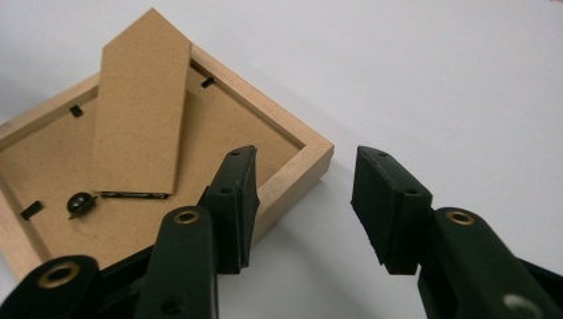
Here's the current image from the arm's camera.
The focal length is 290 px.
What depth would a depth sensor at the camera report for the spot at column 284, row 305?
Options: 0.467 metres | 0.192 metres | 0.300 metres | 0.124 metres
0.124 metres
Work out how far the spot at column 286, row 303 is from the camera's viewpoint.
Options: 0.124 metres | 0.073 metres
0.124 metres
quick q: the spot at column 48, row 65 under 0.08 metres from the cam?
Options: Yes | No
No
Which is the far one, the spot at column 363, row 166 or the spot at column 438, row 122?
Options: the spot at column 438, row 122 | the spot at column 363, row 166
the spot at column 438, row 122
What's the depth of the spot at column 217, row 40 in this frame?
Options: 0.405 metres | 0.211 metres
0.211 metres
